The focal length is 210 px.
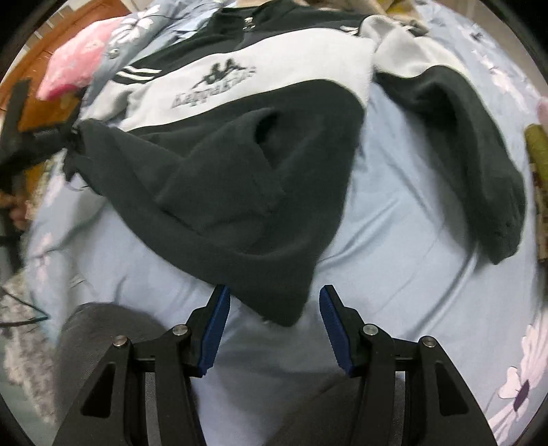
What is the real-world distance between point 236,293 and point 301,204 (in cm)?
7.7

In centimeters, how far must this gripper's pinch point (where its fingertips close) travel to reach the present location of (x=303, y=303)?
2.8

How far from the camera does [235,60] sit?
19.3 centimetres

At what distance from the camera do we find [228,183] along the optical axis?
0.145 meters

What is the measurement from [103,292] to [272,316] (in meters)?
0.216

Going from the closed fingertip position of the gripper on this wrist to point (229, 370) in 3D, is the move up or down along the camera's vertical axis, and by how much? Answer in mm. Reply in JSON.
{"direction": "down", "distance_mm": 76}

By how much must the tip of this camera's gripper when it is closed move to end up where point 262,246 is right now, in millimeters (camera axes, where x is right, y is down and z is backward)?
(-8, -27, -19)

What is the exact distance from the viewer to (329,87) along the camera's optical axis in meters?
0.136

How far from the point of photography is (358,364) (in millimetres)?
61

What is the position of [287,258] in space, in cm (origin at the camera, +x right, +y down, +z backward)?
(1.0, 1.7, -13.9)

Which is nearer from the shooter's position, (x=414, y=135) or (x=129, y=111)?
(x=414, y=135)

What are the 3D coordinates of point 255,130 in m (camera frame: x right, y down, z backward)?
(-0.013, -0.077, -0.144)

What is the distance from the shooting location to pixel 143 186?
163mm

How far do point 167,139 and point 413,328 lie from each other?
0.910ft

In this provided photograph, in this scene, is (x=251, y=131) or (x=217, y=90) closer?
(x=251, y=131)

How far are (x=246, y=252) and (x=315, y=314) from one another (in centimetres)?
6.7

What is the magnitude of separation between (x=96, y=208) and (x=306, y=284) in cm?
28.6

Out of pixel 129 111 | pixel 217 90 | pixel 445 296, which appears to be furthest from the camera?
pixel 129 111

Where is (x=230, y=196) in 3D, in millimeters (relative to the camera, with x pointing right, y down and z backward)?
(-30, -27, -147)

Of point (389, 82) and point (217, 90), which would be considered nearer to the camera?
point (389, 82)

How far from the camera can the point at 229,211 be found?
15.0 cm

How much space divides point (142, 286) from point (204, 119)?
0.176 m

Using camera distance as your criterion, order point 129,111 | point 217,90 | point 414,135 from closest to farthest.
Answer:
point 414,135, point 217,90, point 129,111

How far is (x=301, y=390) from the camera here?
0.423 ft

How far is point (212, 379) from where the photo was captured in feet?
0.475

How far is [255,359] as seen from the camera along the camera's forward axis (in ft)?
0.465

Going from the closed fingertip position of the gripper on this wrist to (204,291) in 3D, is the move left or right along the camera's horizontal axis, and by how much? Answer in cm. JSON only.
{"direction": "left", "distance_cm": 5.5}
